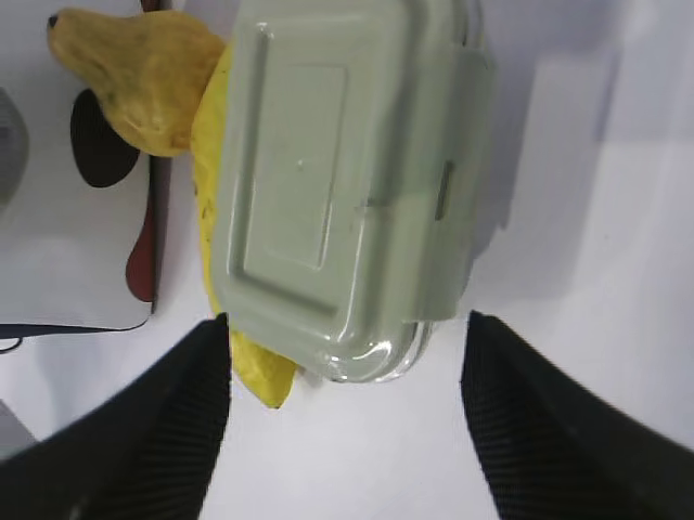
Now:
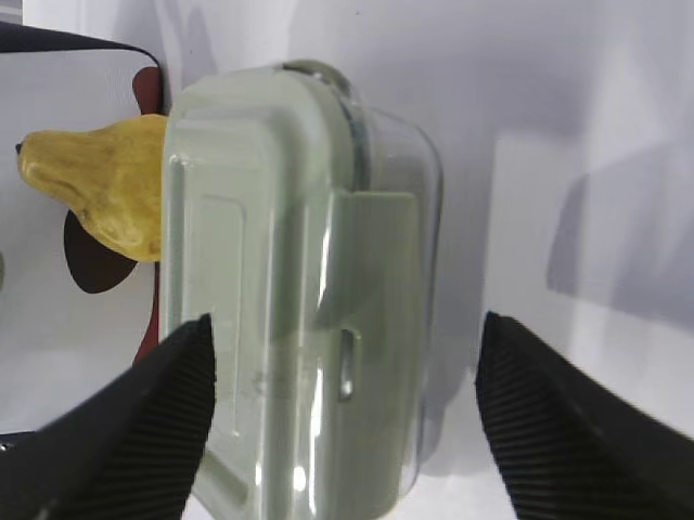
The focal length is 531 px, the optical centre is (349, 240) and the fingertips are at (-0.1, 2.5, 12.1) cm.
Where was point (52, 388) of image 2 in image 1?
[52, 281]
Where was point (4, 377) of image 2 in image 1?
[8, 265]
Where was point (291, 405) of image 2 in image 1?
[390, 226]
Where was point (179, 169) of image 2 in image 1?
[262, 38]
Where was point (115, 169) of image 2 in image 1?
[147, 55]
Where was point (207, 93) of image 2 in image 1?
out of view
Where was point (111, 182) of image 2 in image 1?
[142, 67]
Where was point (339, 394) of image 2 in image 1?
[438, 213]
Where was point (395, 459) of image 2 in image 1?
[460, 278]
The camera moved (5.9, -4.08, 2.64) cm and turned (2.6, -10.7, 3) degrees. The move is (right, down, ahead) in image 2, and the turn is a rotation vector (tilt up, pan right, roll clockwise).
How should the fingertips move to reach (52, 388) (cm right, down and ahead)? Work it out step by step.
In image 1: (52, 281)
Lens distortion: small
With the camera's turn undone = (52, 281) rotated by (-2.6, 10.7, -3) degrees = (173, 313)
Parallax in x = 173 - 52 = 121 px
Pixels from centre = 173 - 349 = -176 px
Depth = (focal length * move right - pixels from centre * move ahead) / parallax = (531 * 5.9 - (-176) * 2.64) / 121 = (3132.9 - (-464.64)) / 121 = 3597.54 / 121 = 29.7 cm
Right of the camera ~ -16.4 cm
Down from the camera ~ 8.2 cm
From the fingertips = (right, down, depth) - fingertips = (-16.4, 8.2, 29.7) - (-0.1, 2.5, 12.1) = (-16.3, 5.7, 17.6) cm
Would closing now pinch that exact spot? no
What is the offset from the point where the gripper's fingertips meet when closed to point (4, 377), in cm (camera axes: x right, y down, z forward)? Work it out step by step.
In image 1: (8, 265)
Lens distortion: small
With the camera's turn undone = (8, 265) rotated by (-2.6, 10.7, -3) degrees = (136, 300)
Parallax in x = 136 - 4 = 132 px
Pixels from centre = 136 - 349 = -213 px
Depth = (focal length * move right - pixels from centre * move ahead) / parallax = (531 * 5.9 - (-213) * 2.64) / 132 = (3132.9 - (-562.32)) / 132 = 3695.22 / 132 = 28.0 cm
Right of the camera ~ -18.0 cm
Down from the camera ~ 7.2 cm
From the fingertips = (right, down, depth) - fingertips = (-18.0, 7.2, 28.0) - (-0.1, 2.5, 12.1) = (-17.9, 4.7, 15.9) cm
Would closing now pinch that exact spot? no
